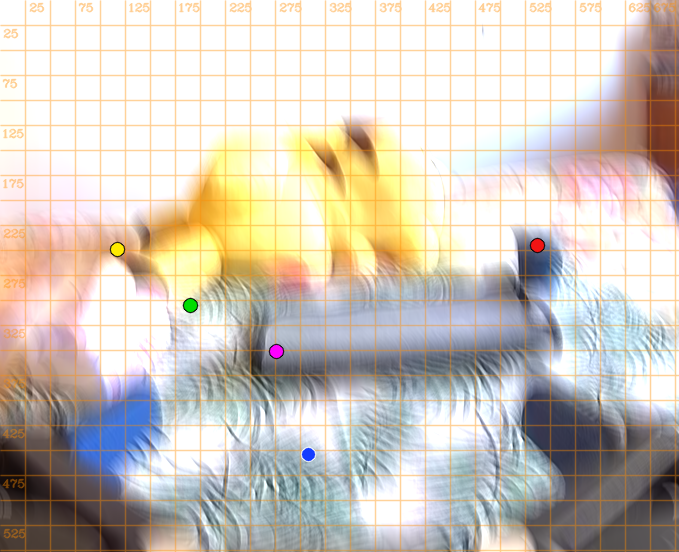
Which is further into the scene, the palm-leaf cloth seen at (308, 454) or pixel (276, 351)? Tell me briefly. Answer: It's pixel (276, 351).
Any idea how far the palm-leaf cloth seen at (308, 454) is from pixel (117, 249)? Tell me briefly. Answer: That's roughly 68.1 centimeters.
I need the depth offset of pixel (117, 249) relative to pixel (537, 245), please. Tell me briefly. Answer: It's 30.8 centimeters deeper.
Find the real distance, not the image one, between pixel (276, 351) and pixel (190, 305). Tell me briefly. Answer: Roughly 22.4 centimeters in a straight line.
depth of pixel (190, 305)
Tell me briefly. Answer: Somewhere near 67.8 centimeters.
